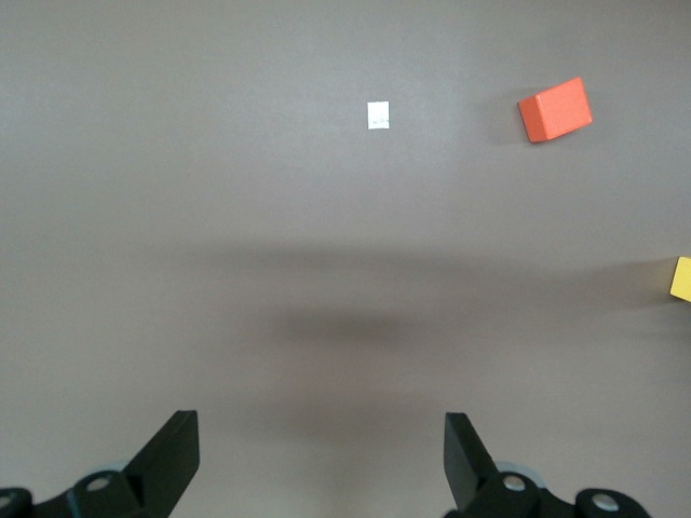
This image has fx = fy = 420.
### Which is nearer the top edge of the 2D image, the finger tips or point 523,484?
The finger tips

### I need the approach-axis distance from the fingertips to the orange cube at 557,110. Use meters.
0.288 m

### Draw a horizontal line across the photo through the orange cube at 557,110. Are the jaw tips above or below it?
Below

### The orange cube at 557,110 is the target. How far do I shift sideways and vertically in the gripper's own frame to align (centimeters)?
Right by 22.8 cm, up by 19.8 cm

